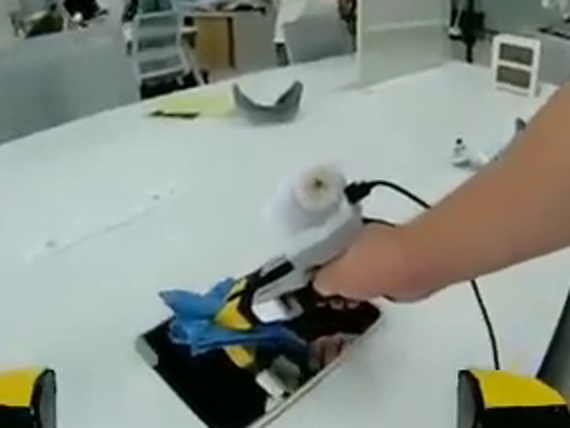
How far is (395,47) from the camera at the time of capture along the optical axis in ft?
4.594

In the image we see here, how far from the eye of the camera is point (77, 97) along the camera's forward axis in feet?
3.710

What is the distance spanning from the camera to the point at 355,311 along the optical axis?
0.464 meters

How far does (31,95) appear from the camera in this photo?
1.021 metres

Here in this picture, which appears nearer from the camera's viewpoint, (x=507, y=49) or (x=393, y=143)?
(x=393, y=143)

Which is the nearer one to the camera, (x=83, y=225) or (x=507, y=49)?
(x=83, y=225)

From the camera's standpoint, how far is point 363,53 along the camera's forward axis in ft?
4.178

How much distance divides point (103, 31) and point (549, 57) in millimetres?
4856

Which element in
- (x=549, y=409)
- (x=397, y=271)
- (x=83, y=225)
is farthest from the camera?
(x=83, y=225)

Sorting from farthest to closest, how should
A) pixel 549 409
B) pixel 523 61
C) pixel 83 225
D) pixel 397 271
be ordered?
pixel 523 61
pixel 83 225
pixel 397 271
pixel 549 409

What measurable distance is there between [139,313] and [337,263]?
0.828 ft

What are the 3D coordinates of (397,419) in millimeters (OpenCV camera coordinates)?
(104, 186, 346)

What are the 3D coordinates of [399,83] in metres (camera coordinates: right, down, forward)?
(0.411, -0.456, 1.417)

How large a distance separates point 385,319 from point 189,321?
214 millimetres

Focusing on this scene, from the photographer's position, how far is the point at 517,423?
0.266 ft

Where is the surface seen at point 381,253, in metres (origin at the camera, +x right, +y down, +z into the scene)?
(0.074, 0.030, 0.320)

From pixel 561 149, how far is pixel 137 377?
400 mm

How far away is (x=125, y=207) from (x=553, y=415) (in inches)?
26.73

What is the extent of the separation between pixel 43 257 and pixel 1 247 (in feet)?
0.304

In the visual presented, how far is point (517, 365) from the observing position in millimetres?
386

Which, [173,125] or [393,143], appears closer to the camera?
[393,143]

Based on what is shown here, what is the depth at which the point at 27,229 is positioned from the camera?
600mm

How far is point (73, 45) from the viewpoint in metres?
1.092
